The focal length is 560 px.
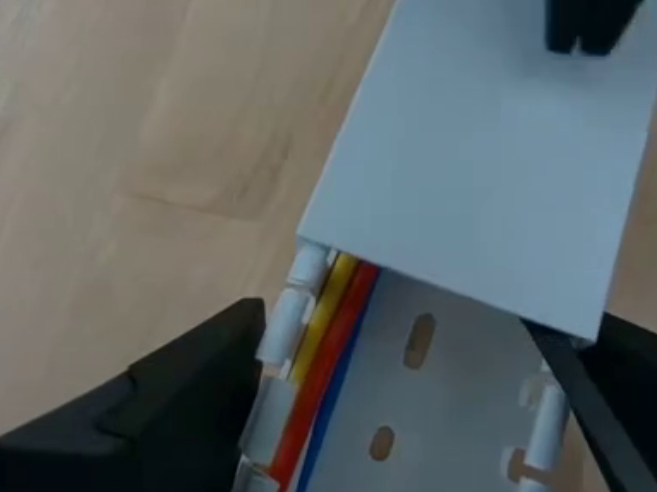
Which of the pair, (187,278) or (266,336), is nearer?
(266,336)

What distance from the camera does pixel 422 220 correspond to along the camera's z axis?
80 millimetres

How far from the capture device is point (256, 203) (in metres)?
0.145

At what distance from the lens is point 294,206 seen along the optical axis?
0.144m

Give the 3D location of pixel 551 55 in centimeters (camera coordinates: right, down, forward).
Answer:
(3.5, -3.0, 8.3)

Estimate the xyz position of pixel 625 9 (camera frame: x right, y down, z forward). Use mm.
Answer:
(43, -34, 76)

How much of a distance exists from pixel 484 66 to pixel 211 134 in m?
0.088

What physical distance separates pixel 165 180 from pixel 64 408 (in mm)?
91

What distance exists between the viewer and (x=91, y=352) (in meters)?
0.138

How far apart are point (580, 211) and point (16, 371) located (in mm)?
131

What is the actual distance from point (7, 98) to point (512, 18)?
0.143 metres

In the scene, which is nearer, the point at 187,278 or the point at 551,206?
the point at 551,206

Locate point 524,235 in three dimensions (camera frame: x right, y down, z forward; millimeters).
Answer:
(28, -2, 79)

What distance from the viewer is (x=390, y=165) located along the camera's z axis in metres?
0.082

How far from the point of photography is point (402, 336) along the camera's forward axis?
5.07 inches

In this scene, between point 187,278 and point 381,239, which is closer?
point 381,239

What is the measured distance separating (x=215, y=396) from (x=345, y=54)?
109 mm

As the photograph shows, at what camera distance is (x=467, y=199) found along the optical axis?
80 millimetres

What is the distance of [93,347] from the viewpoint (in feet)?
0.454

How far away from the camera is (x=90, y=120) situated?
15.7cm

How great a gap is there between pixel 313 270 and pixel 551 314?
3.5 cm
